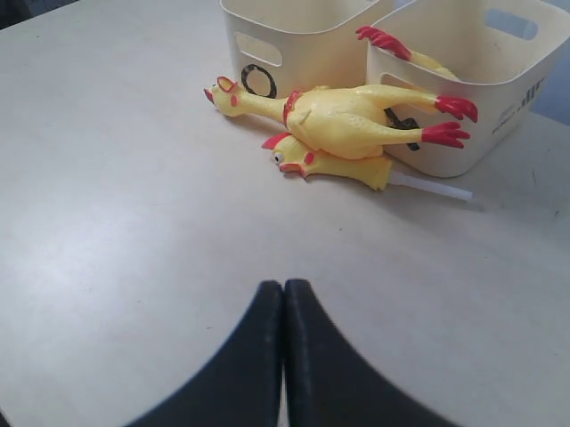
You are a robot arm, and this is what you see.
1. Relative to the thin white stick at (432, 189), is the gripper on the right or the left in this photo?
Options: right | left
left
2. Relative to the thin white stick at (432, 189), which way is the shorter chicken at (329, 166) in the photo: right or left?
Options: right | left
left
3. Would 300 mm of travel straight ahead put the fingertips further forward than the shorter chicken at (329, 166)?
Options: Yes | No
No
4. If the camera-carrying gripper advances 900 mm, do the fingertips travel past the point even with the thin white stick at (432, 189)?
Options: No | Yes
Yes
